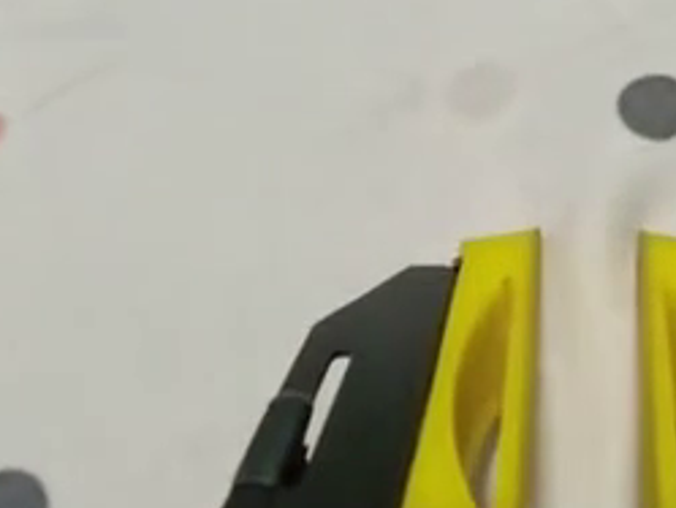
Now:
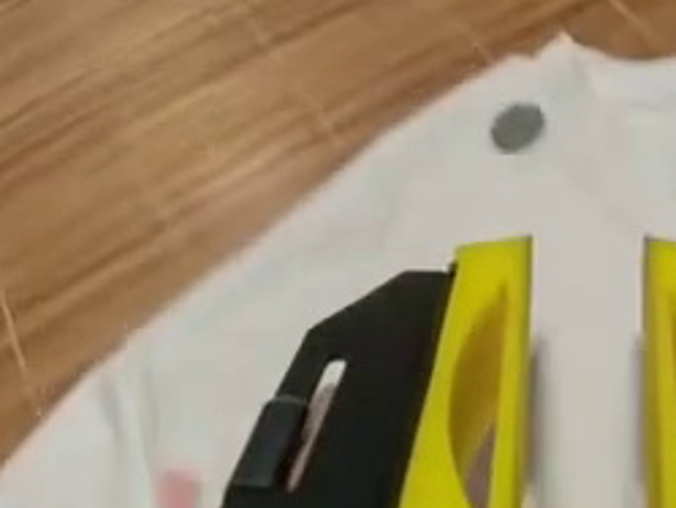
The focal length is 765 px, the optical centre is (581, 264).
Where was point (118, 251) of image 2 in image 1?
out of view
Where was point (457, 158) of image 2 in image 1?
out of view
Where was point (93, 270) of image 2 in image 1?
out of view
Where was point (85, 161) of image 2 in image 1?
out of view
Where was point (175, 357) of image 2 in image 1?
out of view
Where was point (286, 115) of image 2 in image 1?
out of view
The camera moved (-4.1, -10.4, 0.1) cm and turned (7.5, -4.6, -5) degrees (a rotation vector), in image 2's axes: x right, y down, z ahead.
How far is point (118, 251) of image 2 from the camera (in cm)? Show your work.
In image 1: out of view, so can't triangulate
Estimated depth ≈ 27.5 cm
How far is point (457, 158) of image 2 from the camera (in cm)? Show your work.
In image 1: out of view, so can't triangulate
Estimated depth ≈ 28.6 cm
